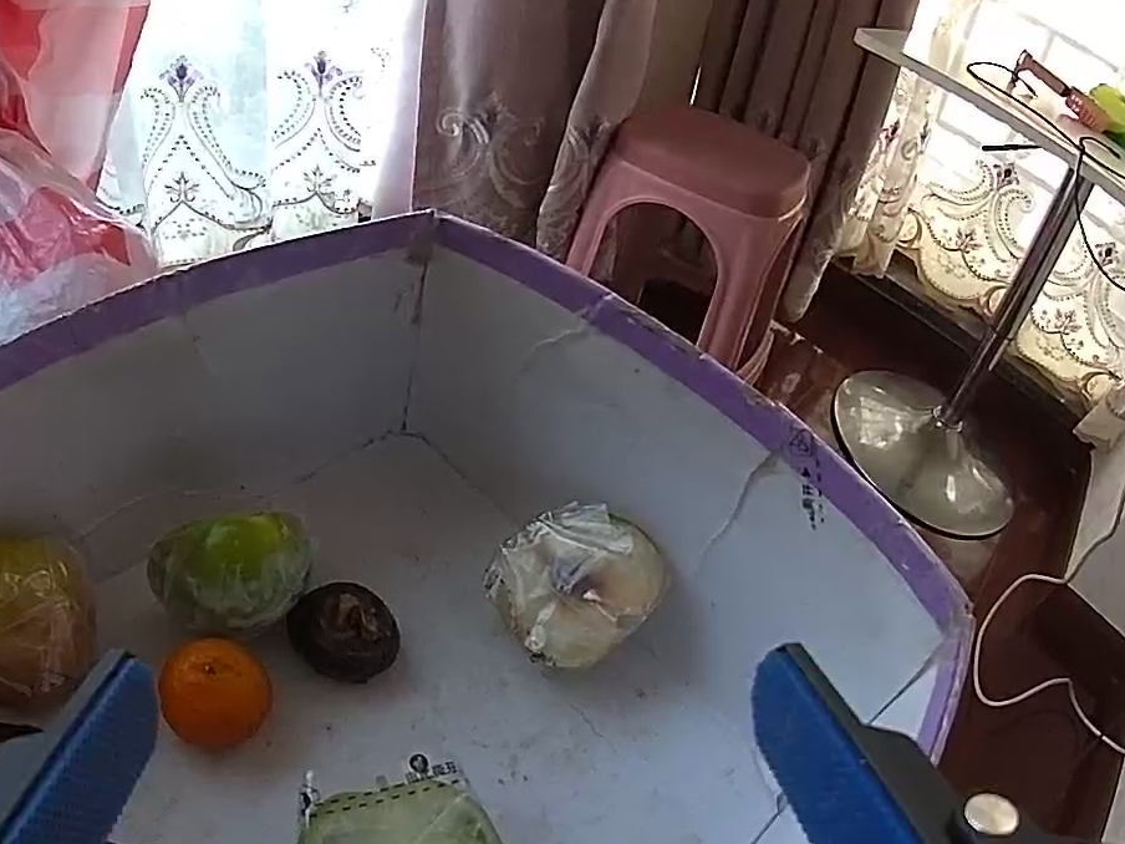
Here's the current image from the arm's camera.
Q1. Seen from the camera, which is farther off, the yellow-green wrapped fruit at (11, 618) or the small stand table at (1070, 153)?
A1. small stand table

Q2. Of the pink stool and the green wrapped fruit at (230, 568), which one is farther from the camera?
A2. pink stool

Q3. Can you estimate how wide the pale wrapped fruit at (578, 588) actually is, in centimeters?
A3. 6.2

